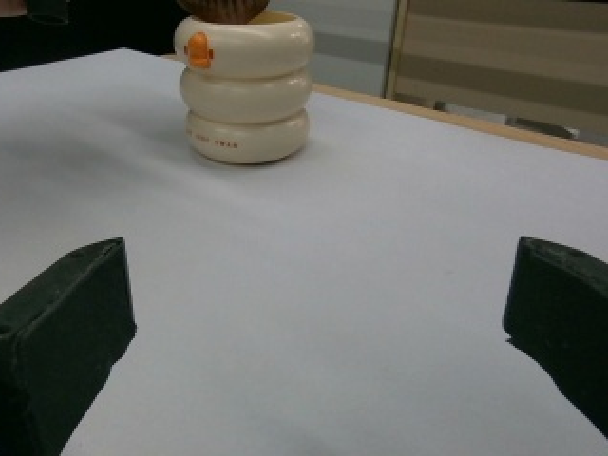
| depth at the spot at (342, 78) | 157.8 centimetres |
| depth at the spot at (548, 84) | 126.1 centimetres |
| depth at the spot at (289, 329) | 18.9 centimetres |
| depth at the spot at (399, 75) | 150.0 centimetres |
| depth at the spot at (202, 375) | 16.6 centimetres |
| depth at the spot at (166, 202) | 27.3 centimetres |
